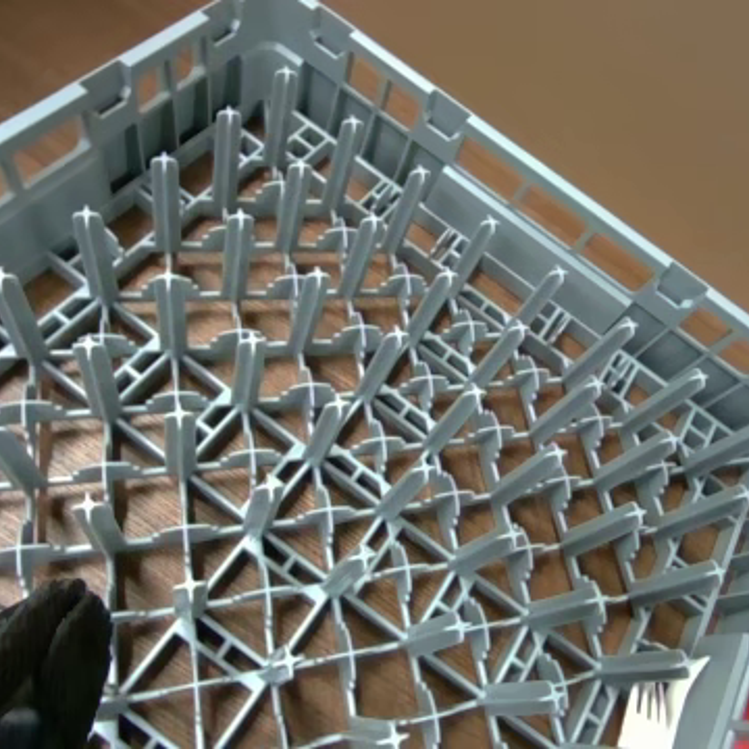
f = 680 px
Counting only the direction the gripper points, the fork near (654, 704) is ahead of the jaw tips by 8 in.
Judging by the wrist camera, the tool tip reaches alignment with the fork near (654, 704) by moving down.
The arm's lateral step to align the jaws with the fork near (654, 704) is 5 in to the right.
